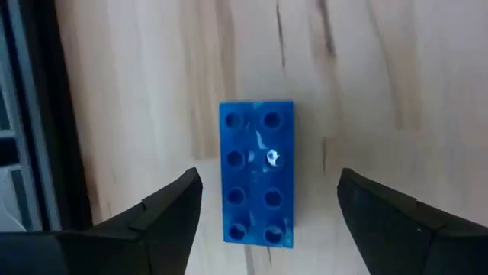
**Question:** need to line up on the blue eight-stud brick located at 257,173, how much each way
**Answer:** Left: 0.005 meters; up: 0.004 meters.

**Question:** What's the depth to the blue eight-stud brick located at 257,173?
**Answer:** 0.109 meters.

